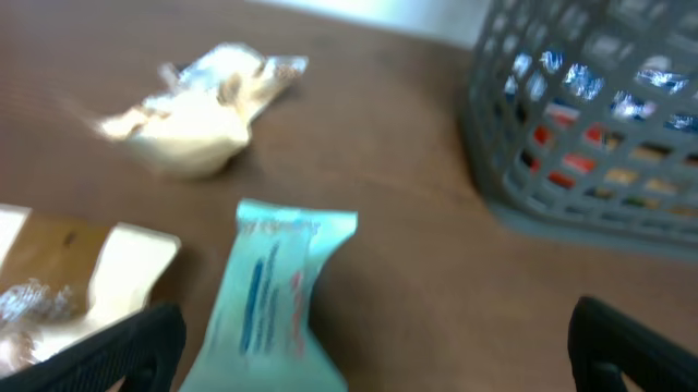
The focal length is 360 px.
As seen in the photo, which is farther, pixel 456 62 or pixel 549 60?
pixel 456 62

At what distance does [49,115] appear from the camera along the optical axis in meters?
0.295

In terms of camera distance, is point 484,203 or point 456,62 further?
point 456,62

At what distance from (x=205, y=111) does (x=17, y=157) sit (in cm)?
15.0

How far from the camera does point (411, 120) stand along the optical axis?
15.70 inches

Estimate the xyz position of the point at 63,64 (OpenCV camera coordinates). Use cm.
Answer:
(-27.9, -12.8, 34.0)

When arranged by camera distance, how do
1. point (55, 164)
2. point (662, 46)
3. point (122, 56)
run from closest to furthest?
1. point (662, 46)
2. point (55, 164)
3. point (122, 56)

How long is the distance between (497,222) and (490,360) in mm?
129

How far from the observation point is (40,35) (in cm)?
36.2

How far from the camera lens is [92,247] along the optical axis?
0.665 feet

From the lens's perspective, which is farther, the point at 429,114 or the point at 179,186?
the point at 429,114

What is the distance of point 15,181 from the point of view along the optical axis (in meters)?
0.249

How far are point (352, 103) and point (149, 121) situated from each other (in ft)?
0.701

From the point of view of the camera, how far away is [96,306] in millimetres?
183

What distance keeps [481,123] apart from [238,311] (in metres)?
0.273

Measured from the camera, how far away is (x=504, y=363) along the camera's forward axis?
0.236m

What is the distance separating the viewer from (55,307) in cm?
18.3

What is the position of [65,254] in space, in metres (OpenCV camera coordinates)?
(-0.165, 0.034, 0.203)

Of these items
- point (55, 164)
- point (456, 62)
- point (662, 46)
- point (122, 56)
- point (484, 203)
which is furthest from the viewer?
point (456, 62)

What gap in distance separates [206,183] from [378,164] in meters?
0.154

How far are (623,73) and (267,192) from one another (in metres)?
0.246

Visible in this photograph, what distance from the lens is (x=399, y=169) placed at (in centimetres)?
34.1

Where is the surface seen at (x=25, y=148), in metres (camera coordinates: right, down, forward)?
(-0.250, -0.037, 0.269)
